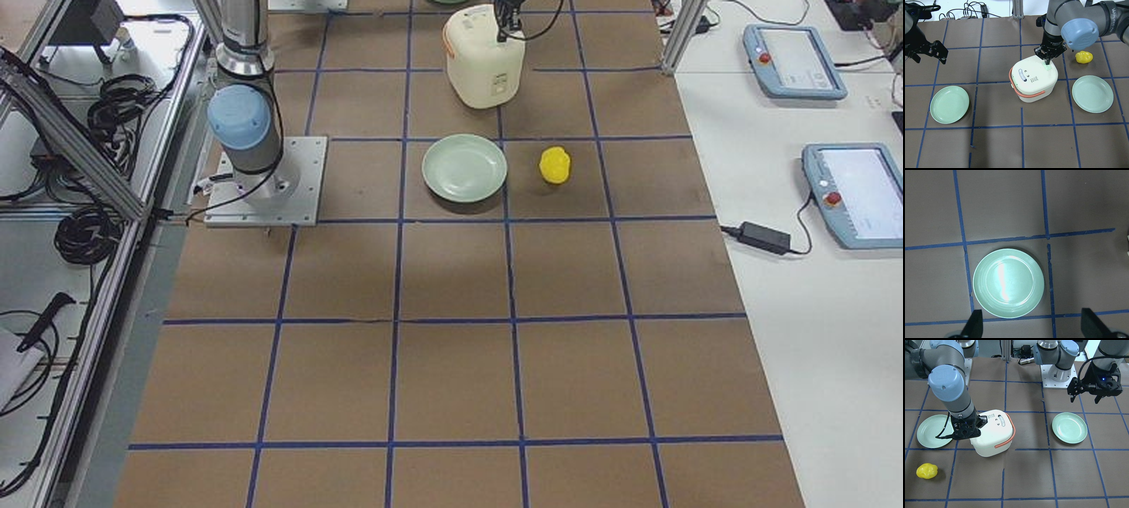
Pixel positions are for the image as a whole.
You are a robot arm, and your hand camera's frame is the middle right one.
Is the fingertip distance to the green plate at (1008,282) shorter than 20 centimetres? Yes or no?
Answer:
No
